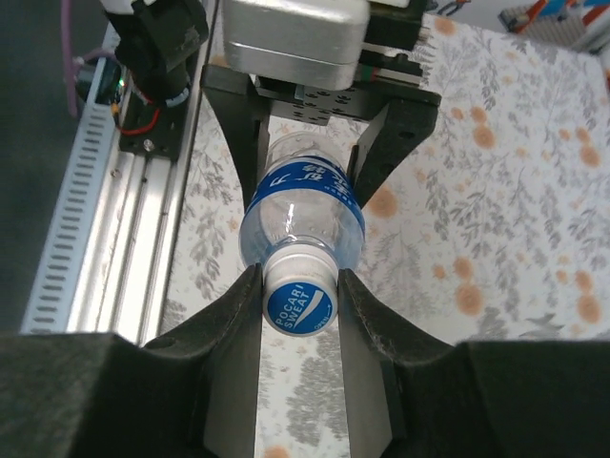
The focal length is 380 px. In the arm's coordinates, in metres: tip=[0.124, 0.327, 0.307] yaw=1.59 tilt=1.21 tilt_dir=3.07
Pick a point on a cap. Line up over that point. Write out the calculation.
Cap: pixel (301, 272)
Where the gripper would land: (302, 275)
Error right in the image ≈ -0.003 m
Error up in the image ≈ -0.001 m
Image right, in the arm's axes = (cos(yaw), sin(yaw)) = (cos(1.59), sin(1.59)) = (-0.019, 1.000)
Image up, in the arm's axes = (-sin(yaw), cos(yaw)) = (-1.000, -0.019)
Move = error right × image right + error up × image up = -0.003 × (-0.019, 1.000) + (-0.001) × (-1.000, -0.019) = (0.001, -0.003) m
Target = tip + move = (0.124, 0.327) + (0.001, -0.003) = (0.125, 0.324) m
Distance to move = √(0.001² + (-0.003)²) = 0.003 m
Lined up to begin with (within 0.02 m)? 0.003 < 0.02, so yes
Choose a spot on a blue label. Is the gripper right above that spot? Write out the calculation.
Blue label: pixel (299, 307)
Where the gripper would land: (302, 275)
Error right in the image ≈ -0.002 m
Error up in the image ≈ -0.013 m
Image right, in the arm's axes = (cos(yaw), sin(yaw)) = (cos(1.59), sin(1.59)) = (-0.019, 1.000)
Image up, in the arm's axes = (-sin(yaw), cos(yaw)) = (-1.000, -0.019)
Move = error right × image right + error up × image up = -0.002 × (-0.019, 1.000) + (-0.013) × (-1.000, -0.019) = (0.013, -0.002) m
Target = tip + move = (0.124, 0.327) + (0.013, -0.002) = (0.137, 0.325) m
Distance to move = √(0.013² + (-0.002)²) = 0.013 m
Lined up (within 0.02 m)? 0.013 < 0.02, so yes
